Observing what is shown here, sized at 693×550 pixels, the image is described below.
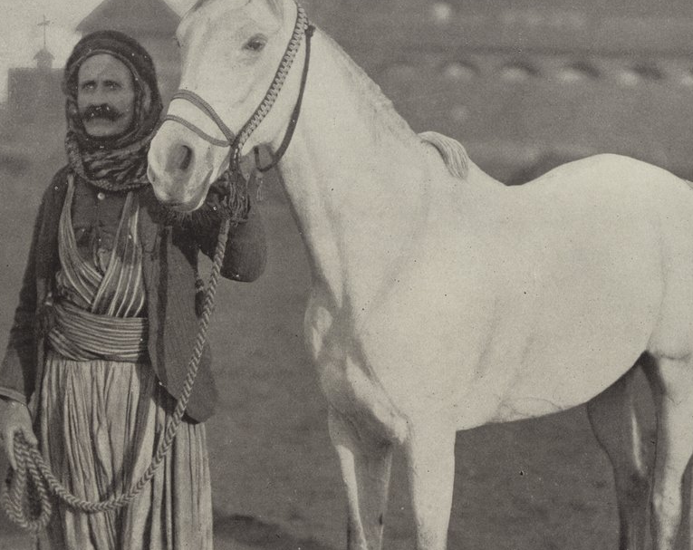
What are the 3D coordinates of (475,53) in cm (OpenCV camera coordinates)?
(44, -76, 391)

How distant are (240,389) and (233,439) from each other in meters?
0.28

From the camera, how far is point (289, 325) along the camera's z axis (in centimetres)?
457

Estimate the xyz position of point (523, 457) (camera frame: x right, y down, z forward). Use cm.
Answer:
(75, 77, 472)

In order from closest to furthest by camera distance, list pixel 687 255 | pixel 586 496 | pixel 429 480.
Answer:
1. pixel 429 480
2. pixel 687 255
3. pixel 586 496

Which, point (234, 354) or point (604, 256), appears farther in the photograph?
point (234, 354)

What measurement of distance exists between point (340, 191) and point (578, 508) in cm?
201

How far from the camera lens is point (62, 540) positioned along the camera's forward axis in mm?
3064

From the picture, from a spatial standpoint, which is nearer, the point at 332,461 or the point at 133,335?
the point at 133,335

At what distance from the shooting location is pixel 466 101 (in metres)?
3.98

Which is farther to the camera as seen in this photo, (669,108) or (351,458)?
(669,108)

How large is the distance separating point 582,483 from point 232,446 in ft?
4.68

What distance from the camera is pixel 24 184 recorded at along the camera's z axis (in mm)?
4266

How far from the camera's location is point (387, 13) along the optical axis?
12.7 ft

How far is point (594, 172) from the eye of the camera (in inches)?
140

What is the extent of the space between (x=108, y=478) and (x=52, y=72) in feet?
5.02

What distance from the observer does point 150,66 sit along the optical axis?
2955 millimetres

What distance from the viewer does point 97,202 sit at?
300 centimetres

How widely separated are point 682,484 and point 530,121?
53.8 inches

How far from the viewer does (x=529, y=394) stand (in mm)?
3231

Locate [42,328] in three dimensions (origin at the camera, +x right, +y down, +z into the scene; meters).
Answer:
(-0.82, 0.15, 3.05)

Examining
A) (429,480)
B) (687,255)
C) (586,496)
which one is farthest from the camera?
(586,496)

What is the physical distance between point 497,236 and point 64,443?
1.30m
